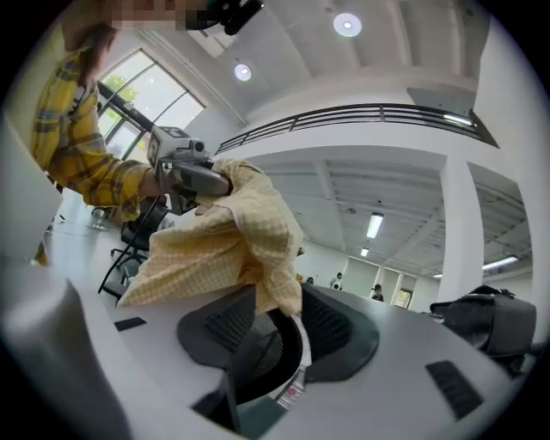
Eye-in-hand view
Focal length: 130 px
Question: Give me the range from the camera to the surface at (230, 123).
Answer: 3.95 metres

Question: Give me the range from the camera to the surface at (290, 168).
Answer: 2.36 metres

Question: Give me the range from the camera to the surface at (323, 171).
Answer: 1.80 metres

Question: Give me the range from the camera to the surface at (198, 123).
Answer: 3.20 metres

